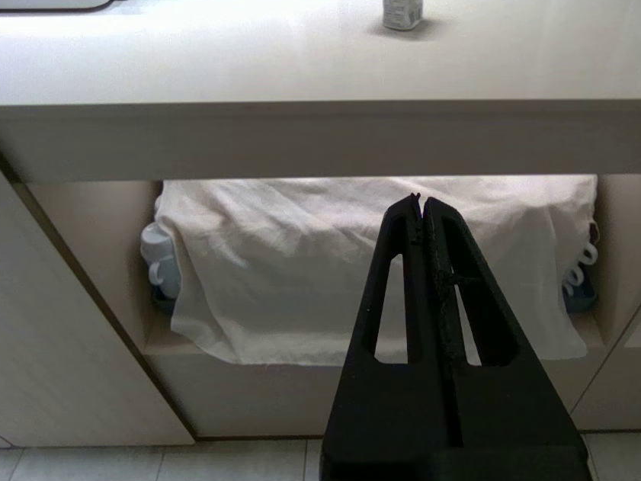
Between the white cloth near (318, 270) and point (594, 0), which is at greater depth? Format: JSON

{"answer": "white cloth near (318, 270)"}

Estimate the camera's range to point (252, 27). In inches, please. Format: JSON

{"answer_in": 24.1}

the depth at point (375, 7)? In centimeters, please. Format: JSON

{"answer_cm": 63.3}

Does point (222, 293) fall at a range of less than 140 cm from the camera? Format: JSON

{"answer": true}

